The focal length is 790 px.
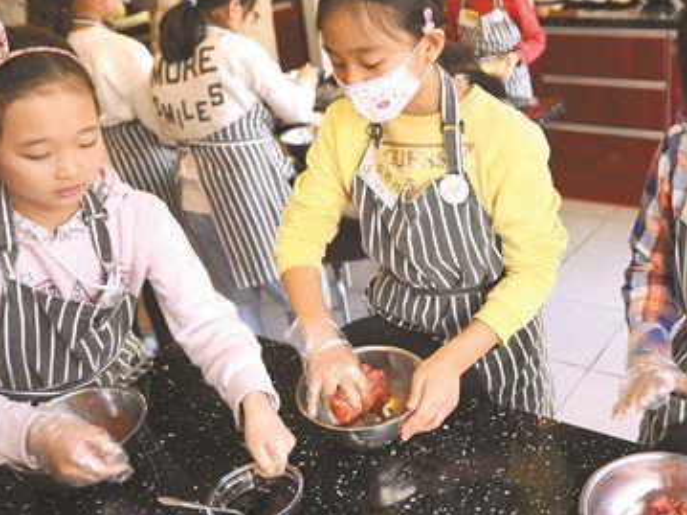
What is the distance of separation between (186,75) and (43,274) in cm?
144

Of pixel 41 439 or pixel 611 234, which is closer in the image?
pixel 41 439

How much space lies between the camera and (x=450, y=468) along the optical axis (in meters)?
1.23

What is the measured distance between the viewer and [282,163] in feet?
9.84

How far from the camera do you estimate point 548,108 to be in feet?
10.7

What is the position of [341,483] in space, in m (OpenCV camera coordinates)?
(0.00, 0.35, 1.24)

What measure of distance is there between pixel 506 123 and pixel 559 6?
11.0 feet

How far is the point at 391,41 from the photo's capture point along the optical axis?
55.8 inches

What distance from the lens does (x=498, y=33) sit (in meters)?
3.87

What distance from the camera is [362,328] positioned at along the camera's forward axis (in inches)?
68.4

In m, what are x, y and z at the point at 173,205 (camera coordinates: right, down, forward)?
(-0.73, -0.23, 3.47)

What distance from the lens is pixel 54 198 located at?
1.39 meters

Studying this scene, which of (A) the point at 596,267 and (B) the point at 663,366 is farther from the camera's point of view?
(A) the point at 596,267

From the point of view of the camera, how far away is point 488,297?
150cm

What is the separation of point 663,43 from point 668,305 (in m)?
3.09

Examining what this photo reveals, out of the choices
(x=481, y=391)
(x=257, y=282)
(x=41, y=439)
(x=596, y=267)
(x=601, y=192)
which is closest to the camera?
(x=41, y=439)

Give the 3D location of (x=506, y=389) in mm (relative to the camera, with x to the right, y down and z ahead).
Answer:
(365, 295, 1750)

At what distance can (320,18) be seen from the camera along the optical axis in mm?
1469

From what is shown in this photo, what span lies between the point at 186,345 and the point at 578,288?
8.34 ft

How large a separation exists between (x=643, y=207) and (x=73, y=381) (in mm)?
1123

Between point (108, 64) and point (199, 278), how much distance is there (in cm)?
170

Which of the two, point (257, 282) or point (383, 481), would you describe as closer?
point (383, 481)

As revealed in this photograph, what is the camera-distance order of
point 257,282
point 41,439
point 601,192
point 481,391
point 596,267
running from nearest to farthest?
point 41,439, point 481,391, point 257,282, point 596,267, point 601,192
